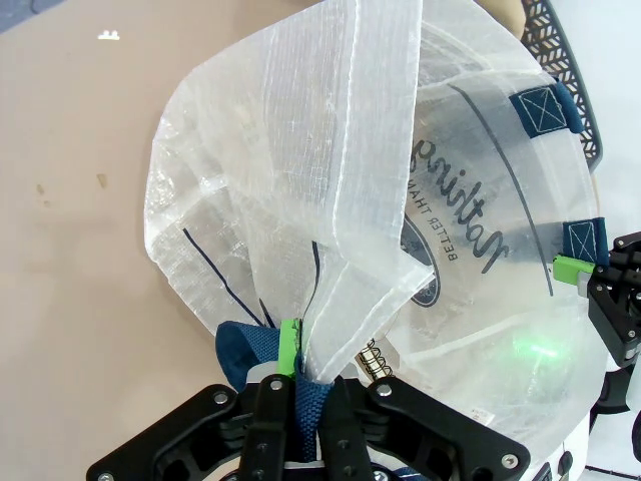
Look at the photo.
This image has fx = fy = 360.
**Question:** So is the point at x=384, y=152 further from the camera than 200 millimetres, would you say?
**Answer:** No

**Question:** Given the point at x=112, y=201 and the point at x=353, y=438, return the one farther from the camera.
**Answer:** The point at x=112, y=201 is the more distant one.

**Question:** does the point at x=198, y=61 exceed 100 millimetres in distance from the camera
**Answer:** Yes

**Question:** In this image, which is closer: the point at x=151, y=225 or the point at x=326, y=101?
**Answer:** The point at x=326, y=101 is in front.

